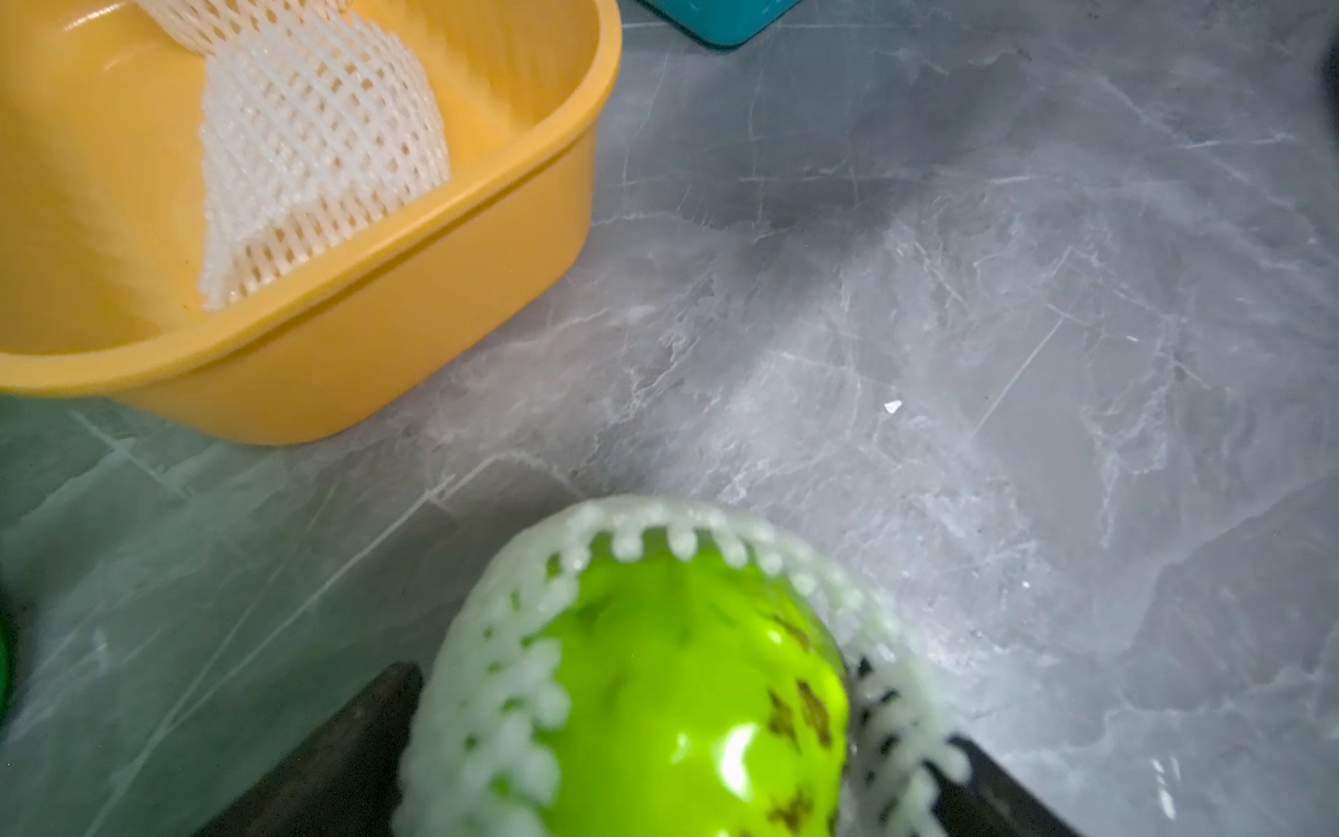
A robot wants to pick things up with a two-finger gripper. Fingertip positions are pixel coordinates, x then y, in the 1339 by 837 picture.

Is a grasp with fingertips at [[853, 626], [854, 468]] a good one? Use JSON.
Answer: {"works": false, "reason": "misses"}

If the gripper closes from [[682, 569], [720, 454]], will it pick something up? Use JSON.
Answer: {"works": true}

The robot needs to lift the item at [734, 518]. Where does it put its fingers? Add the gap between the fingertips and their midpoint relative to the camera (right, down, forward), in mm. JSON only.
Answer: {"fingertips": [[709, 604], [720, 447]], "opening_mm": 44, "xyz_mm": [20, 28, 138]}

